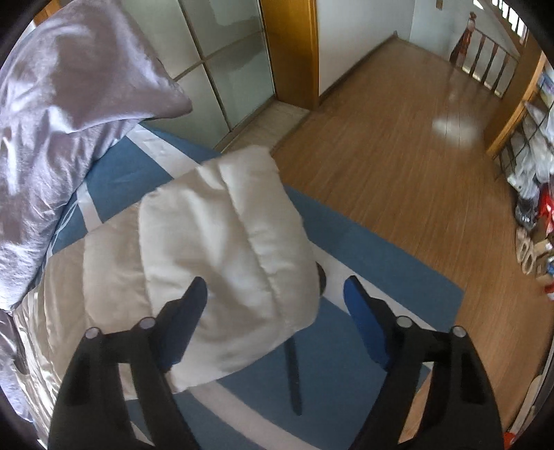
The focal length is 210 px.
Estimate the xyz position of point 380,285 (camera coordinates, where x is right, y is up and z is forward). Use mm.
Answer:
(76, -44, 139)

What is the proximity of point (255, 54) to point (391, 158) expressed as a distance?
3.106 feet

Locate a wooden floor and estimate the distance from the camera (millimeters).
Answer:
[398,156], 1005 millimeters

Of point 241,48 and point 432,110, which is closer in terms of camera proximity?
point 241,48

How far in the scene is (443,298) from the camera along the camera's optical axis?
4.95 inches

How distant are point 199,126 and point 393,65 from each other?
1992 millimetres

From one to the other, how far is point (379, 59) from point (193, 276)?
249.3 cm

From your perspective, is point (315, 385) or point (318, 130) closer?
point (315, 385)

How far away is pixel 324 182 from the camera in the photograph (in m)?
1.003

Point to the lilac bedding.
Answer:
[52,104]

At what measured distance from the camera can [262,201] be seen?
13.1 cm

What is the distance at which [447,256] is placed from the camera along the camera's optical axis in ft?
2.488

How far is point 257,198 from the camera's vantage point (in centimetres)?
13.3

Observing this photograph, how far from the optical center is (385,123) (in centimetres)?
111.1

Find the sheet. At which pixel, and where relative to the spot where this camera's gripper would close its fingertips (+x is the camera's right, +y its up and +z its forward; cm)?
(364,249), offset (6.5, 1.8, 2.3)

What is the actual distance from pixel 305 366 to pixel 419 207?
103.5 centimetres

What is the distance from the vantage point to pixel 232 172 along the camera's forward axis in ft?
0.482

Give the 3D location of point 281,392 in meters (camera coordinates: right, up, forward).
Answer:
(0.003, -0.117, 0.115)

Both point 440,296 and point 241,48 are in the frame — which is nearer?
point 440,296

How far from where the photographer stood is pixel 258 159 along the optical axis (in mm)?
146
